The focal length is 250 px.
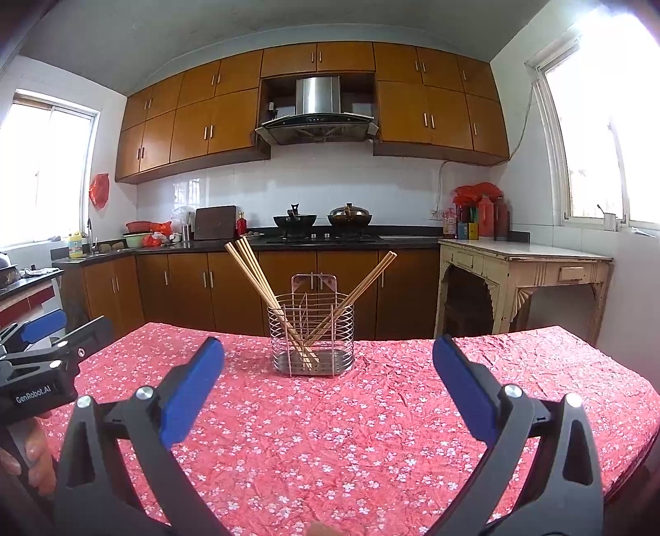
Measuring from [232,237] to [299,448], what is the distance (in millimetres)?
1992

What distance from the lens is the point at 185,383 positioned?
0.075m

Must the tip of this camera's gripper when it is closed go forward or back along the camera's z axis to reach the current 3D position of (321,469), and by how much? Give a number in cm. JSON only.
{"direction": "forward", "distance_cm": 8.8}

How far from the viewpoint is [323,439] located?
0.872ft

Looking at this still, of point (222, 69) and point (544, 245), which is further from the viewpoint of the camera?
point (222, 69)

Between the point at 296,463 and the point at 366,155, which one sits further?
the point at 366,155

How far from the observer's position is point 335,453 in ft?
0.793

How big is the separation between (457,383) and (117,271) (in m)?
2.106

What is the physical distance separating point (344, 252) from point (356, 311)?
0.377 m

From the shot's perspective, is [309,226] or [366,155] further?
[366,155]

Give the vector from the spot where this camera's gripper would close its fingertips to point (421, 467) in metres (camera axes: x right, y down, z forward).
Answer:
(0.102, 0.187, 0.077)

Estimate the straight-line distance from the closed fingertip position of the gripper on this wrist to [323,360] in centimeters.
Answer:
34.8

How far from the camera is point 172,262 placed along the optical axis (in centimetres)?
159.2

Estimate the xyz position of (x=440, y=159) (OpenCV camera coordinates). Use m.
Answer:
(0.952, -0.934, 1.876)

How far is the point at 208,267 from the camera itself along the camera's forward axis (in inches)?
62.24

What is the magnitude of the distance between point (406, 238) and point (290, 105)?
4.985ft

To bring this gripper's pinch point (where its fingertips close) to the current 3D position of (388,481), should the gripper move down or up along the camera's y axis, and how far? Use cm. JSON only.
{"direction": "down", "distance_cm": 19.0}

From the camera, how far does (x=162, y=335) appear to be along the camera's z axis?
0.520 meters

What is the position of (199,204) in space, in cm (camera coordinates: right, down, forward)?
(-120.3, -60.2, 208.2)

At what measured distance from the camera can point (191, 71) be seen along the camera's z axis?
4.943 feet

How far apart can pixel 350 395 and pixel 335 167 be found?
75.20 inches

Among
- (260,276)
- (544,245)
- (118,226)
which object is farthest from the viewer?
(118,226)

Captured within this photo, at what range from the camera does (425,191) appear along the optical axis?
1956 millimetres

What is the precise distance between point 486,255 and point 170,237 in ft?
7.932

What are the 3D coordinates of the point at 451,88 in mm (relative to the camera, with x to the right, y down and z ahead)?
(959, -1423, 1447)

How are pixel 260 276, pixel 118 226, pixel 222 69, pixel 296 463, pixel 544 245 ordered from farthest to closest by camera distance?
pixel 118 226, pixel 222 69, pixel 544 245, pixel 260 276, pixel 296 463

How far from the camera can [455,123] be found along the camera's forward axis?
1.505 meters
